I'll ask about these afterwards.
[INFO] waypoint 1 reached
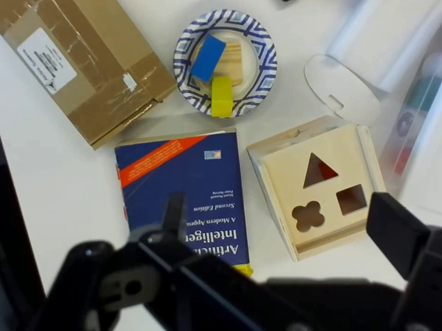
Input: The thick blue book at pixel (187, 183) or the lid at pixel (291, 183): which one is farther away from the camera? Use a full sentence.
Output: Of the thick blue book at pixel (187, 183) and the lid at pixel (291, 183), the one sitting further away is the thick blue book.
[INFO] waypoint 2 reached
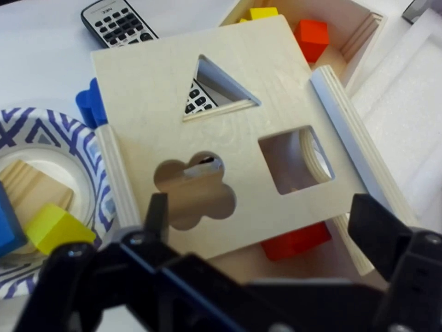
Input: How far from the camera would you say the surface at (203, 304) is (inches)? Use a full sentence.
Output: From the lens, the surface at (203, 304) is about 3.2 in away.
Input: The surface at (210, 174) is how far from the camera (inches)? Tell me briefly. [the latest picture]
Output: The surface at (210, 174) sits 7.6 in from the camera.
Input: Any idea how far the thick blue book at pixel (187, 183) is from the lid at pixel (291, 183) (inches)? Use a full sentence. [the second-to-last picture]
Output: In the real scene, the thick blue book at pixel (187, 183) and the lid at pixel (291, 183) are separated by 6.5 in, point to point.
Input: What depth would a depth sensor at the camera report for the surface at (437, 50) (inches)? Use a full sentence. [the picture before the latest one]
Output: From the lens, the surface at (437, 50) is about 20.5 in away.
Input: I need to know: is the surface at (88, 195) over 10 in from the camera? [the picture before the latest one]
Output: yes
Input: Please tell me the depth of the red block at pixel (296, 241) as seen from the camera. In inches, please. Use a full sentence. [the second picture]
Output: The red block at pixel (296, 241) has a depth from the camera of 9.4 in.
